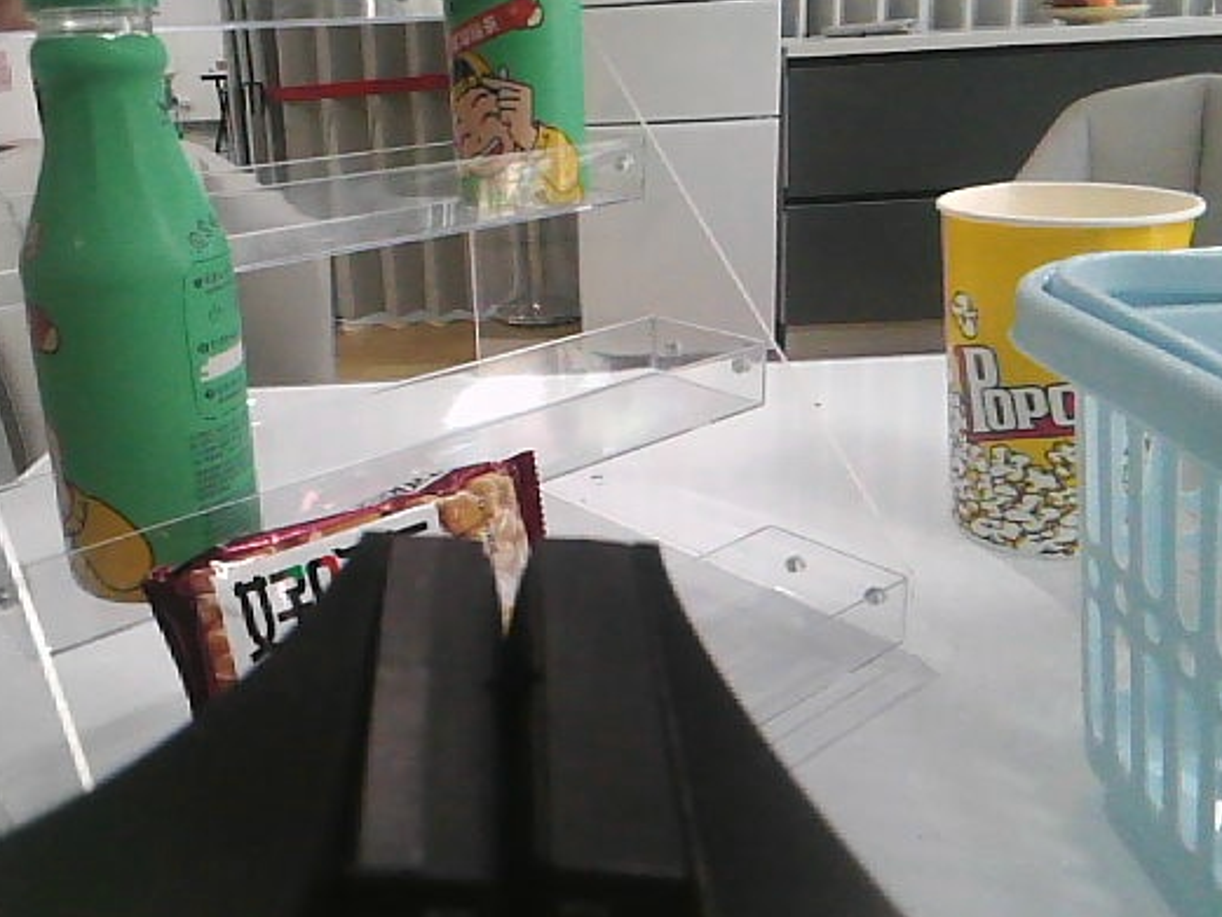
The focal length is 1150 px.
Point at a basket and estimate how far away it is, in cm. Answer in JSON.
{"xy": [1148, 334], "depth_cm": 31.4}
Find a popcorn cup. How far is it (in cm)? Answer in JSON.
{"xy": [1012, 416], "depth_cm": 57.8}
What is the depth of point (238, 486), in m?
0.39
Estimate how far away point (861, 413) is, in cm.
82.0
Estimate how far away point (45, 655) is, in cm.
32.8
